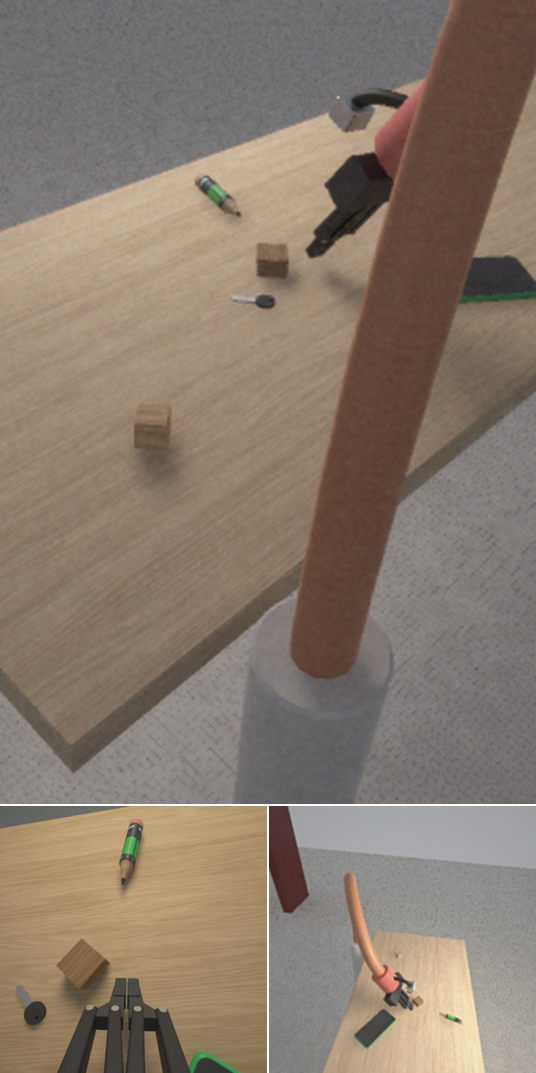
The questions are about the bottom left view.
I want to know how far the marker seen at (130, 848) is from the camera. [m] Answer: ~0.177 m.
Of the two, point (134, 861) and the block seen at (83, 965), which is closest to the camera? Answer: The block seen at (83, 965).
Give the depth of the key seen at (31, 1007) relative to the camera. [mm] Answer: ~142 mm.
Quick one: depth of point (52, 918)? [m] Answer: ~0.176 m.
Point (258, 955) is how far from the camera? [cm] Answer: ~14.7 cm.
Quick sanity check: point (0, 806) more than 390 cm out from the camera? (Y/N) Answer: N.
